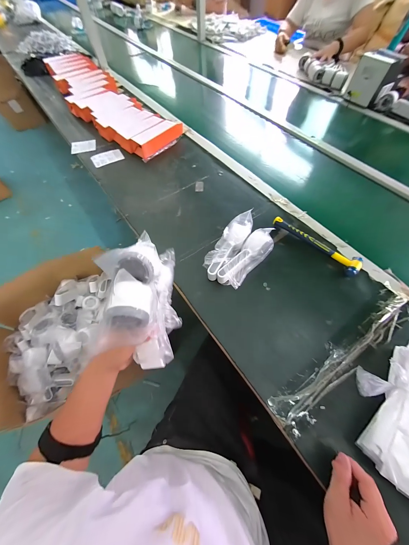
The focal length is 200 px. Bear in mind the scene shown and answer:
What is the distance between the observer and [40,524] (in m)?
0.193

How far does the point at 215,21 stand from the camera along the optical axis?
1299 mm

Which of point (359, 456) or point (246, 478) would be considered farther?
point (246, 478)

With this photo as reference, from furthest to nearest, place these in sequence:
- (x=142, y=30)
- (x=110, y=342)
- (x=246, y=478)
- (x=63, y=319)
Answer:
(x=142, y=30)
(x=63, y=319)
(x=246, y=478)
(x=110, y=342)

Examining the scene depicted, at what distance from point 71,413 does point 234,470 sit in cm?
37.1

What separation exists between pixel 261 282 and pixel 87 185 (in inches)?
73.03

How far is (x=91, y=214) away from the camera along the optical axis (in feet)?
5.673

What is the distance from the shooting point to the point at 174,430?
499mm

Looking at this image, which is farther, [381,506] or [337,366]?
[337,366]

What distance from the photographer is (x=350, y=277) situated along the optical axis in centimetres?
48.9

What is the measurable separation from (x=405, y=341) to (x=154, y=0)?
290.4cm

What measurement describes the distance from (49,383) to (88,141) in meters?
0.864

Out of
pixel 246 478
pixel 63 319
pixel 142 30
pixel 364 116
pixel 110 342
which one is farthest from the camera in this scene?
pixel 142 30

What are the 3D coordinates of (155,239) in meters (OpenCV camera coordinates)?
(-0.142, -0.095, 0.584)

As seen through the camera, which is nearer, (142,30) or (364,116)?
(364,116)

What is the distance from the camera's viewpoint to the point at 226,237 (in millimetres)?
490

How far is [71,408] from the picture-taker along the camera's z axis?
31.2cm

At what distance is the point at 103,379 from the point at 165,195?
558 mm

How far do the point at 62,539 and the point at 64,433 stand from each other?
5.57 inches

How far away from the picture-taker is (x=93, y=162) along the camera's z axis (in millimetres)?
742

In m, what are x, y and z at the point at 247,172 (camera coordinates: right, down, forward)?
(0.151, -0.353, 0.707)

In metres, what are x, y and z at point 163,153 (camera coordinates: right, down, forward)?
(-0.157, -0.459, 0.773)

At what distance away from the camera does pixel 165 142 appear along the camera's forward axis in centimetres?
77.0
